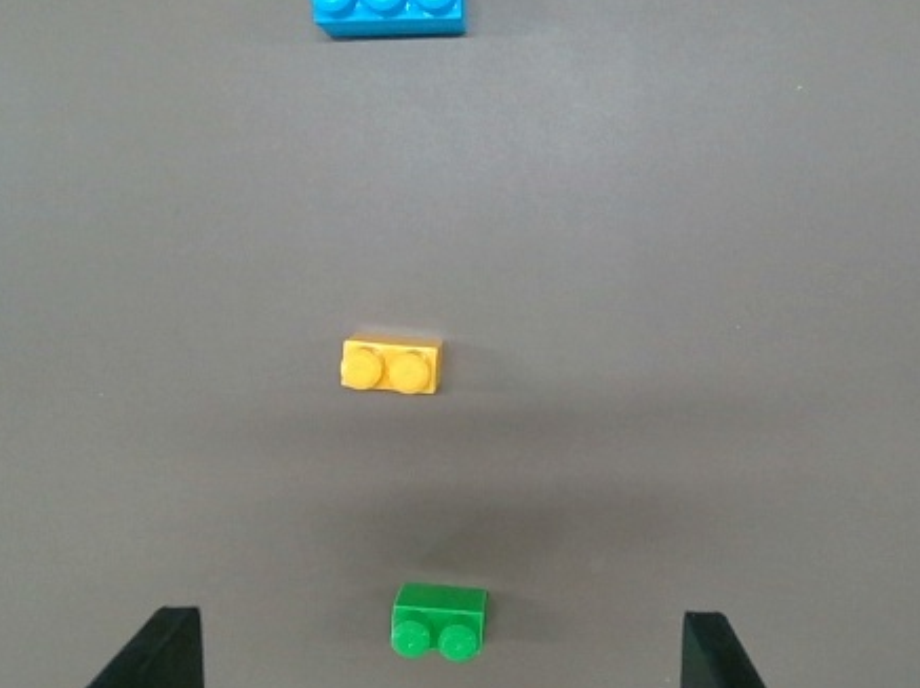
The estimate for the length of the green brick at (436,617) is 2.5 inches.
The estimate for the length of the yellow block at (375,360) is 2.5 inches.
The real-world width of the green brick at (436,617) is close to 1.7 inches.
The yellow block at (375,360) is roughly 1.4 inches across.
